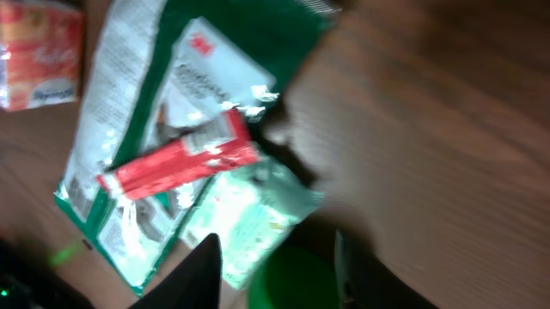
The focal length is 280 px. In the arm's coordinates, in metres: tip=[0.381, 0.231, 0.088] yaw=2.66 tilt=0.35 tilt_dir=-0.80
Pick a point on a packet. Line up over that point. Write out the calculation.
Packet: at (40, 24)
Where the gripper would land: (322, 162)
Offset right in the picture ≈ -0.184 m
Offset up in the picture ≈ 0.085 m
Picture right, in the arm's axes = (cos(yaw), sin(yaw)) = (cos(2.66), sin(2.66)) = (-0.886, 0.463)
Picture up, in the arm's axes = (-sin(yaw), cos(yaw)) = (-0.463, -0.886)
Move = offset right × picture right + offset up × picture up = -0.184 × (-0.886, 0.463) + 0.085 × (-0.463, -0.886) = (0.124, -0.161) m
Goal = tip + move = (0.381, 0.231) + (0.124, -0.161) = (0.505, 0.070) m
Distance to move = √(0.124² + (-0.161)²) = 0.203 m
Lined up before moving (within 0.02 m)? 0.203 ≥ 0.02, so no
